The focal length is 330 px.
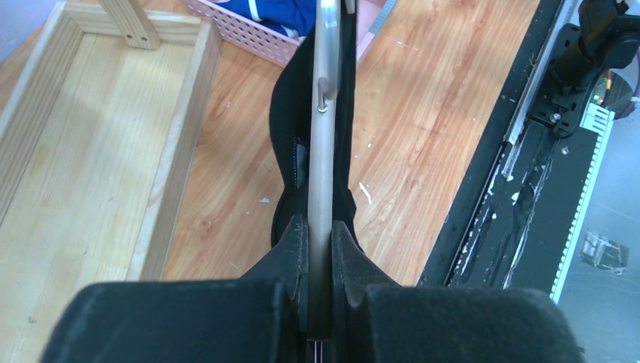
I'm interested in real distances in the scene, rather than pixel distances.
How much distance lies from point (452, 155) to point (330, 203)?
382 mm

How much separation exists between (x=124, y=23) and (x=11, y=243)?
32.7cm

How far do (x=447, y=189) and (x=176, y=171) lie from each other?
14.20 inches

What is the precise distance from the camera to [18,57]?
1.657ft

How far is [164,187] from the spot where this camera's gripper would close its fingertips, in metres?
0.310

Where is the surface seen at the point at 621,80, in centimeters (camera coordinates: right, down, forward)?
(46.5, -16.4, 50.6)

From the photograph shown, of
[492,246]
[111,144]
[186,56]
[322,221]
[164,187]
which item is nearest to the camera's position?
[322,221]

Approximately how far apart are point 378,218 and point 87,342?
1.365 feet

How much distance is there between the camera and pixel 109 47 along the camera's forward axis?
0.506 metres

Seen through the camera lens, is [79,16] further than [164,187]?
Yes

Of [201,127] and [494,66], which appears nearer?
[201,127]

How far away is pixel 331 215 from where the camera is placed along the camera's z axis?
135 millimetres

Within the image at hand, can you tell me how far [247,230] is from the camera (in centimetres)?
42.8

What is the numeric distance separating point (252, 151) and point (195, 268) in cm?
17.2

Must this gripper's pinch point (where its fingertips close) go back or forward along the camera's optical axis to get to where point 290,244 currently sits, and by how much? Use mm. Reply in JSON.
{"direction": "back", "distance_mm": 42}

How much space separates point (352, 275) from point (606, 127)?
1.909ft

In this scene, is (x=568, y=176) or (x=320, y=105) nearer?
(x=320, y=105)

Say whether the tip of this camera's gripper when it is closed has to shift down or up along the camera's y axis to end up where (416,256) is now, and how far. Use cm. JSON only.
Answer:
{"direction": "down", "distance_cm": 7.4}

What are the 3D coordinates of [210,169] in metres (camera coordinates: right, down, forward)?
(-0.160, -0.022, 0.453)

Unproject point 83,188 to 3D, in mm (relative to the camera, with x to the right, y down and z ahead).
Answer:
(-327, 5, 435)

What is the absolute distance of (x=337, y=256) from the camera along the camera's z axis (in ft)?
0.325

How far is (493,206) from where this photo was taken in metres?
0.442

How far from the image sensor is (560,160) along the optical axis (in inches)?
18.07

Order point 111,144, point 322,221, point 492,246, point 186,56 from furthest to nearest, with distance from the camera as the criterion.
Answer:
point 186,56
point 111,144
point 492,246
point 322,221

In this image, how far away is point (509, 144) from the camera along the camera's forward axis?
0.471 m

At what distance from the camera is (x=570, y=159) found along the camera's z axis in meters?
0.460

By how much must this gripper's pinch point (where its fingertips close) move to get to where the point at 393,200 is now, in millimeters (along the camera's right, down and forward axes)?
(93, 2, 294)
